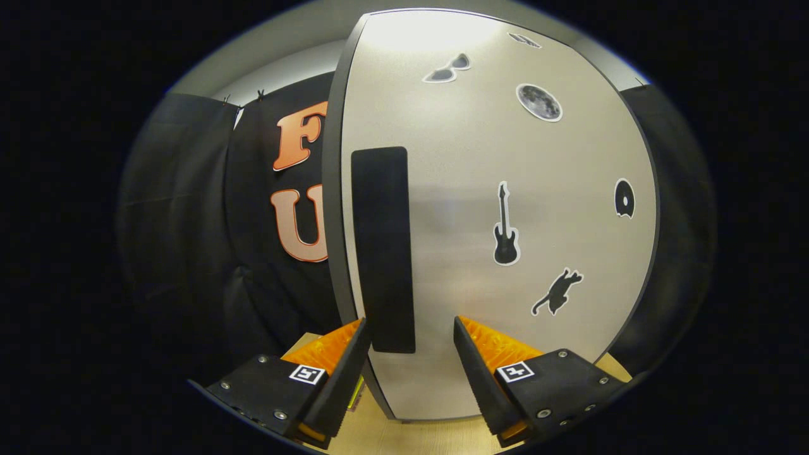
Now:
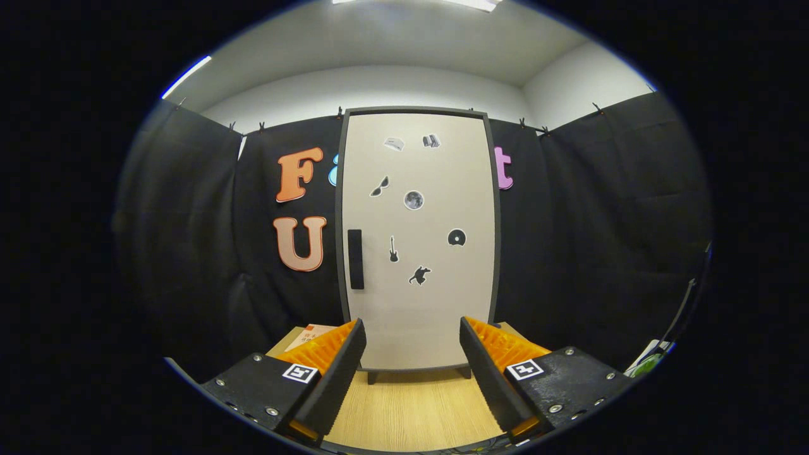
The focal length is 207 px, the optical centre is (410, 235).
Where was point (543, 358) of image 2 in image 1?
on the gripper
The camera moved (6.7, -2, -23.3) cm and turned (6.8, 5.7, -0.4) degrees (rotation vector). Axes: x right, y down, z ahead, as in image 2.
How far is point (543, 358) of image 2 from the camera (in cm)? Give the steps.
In image 1: it moves with the camera, so can't triangulate
Depth by eye ~ 6.2 cm
